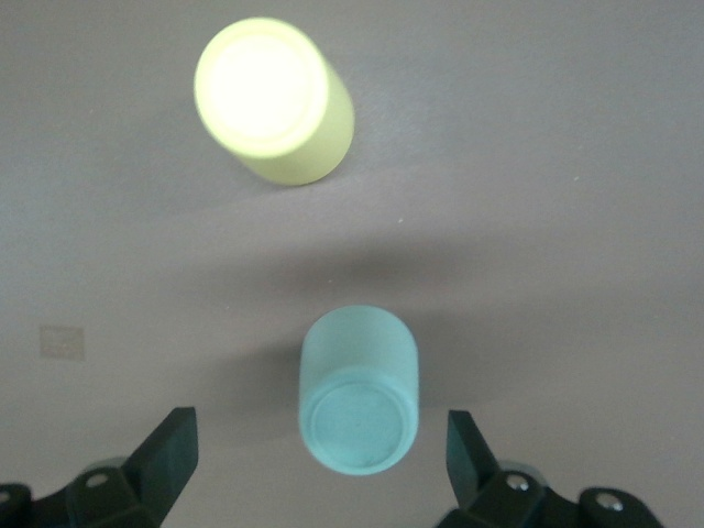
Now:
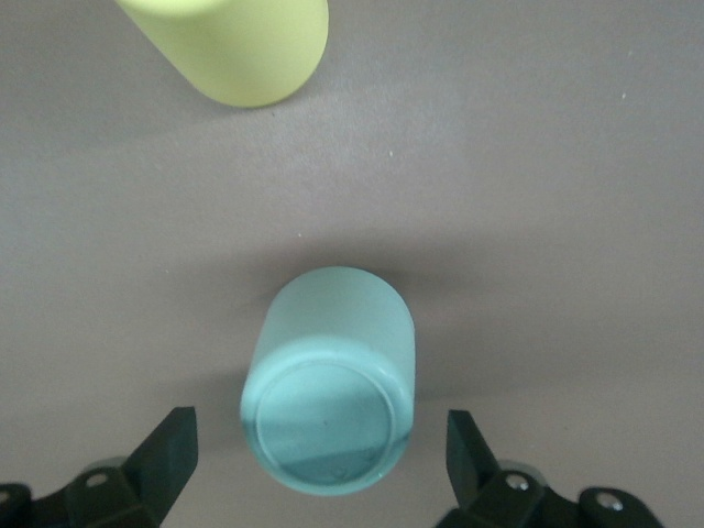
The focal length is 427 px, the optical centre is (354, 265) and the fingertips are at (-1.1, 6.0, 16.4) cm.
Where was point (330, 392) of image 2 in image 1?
[360, 405]
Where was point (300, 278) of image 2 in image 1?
[329, 314]
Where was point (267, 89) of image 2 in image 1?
[310, 175]
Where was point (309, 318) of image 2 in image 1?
[342, 352]
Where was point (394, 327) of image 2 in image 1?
[403, 354]
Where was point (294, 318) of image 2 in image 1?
[330, 351]
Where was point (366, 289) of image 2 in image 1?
[381, 325]
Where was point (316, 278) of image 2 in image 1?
[343, 317]
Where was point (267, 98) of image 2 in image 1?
[309, 179]
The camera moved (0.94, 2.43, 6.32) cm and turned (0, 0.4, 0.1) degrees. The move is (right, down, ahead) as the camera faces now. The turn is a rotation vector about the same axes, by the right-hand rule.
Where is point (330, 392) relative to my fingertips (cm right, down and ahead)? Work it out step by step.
Match in image 1: (360, 405)
Lens distortion: small
Without the rotation = (360, 405) rotated by (0, -0.4, -0.1) degrees = (357, 405)
Shift in x = 357 - 330 = 27 px
Pixels from centre = 357 - 354 = 3 px
Depth = (focal length * move right - pixels from centre * move ahead) / shift = (427 * 0.94 - 3 * 6.32) / 27 = (401.38 - 18.96) / 27 = 382.42 / 27 = 14.2 cm
Right of the camera = (x - centre x) * depth / focal length = (330 - 354) * 14.2 / 427 = -0.8 cm
Down from the camera = (y - centre y) * depth / focal length = (392 - 265) * 14.2 / 427 = 4.2 cm
Offset = (right, down, depth) - fingertips = (-0.8, 4.2, 14.2) - (-1.1, 6.0, 16.4) = (0.3, -1.8, -2.2) cm
Would the fingertips close on that exact spot? no
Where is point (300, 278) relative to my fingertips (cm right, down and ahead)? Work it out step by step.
Match in image 1: (329, 314)
Lens distortion: small
Without the rotation = (329, 314) rotated by (0, -0.4, -0.1) degrees = (326, 314)
Shift in y = 314 - 278 = 36 px
Pixels from centre = 314 - 265 = 49 px
Depth = (focal length * move down - pixels from centre * move ahead) / shift = (427 * 2.43 - 49 * 6.32) / 36 = (1037.61 - 309.68) / 36 = 727.93 / 36 = 20.2 cm
Right of the camera = (x - centre x) * depth / focal length = (300 - 354) * 20.2 / 427 = -2.6 cm
Down from the camera = (y - centre y) * depth / focal length = (278 - 265) * 20.2 / 427 = 0.6 cm
Offset = (right, down, depth) - fingertips = (-2.6, 0.6, 20.2) - (-1.1, 6.0, 16.4) = (-1.5, -5.4, 3.8) cm
Would the fingertips close on that exact spot? no
